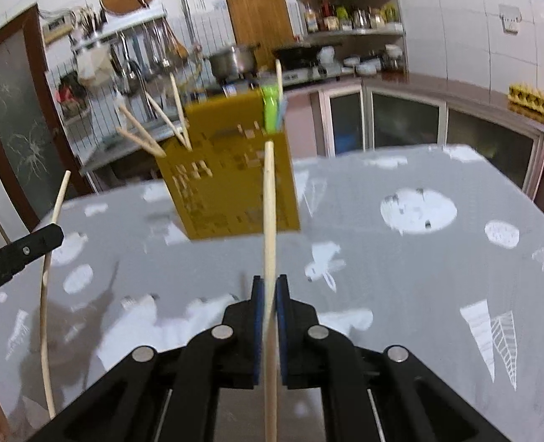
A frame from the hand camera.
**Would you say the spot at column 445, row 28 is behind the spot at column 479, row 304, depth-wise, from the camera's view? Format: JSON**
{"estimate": true}

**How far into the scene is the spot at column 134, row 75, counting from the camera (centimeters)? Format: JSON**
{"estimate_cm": 109.7}

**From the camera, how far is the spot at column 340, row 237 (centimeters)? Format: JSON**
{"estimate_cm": 29.5}

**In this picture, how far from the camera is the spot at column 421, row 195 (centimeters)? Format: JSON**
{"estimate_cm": 32.6}

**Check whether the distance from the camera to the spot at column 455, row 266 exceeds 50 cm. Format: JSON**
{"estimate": false}

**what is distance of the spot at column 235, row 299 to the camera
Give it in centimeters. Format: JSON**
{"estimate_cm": 25.0}

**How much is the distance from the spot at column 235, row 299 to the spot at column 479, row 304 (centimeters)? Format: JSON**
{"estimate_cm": 24.7}

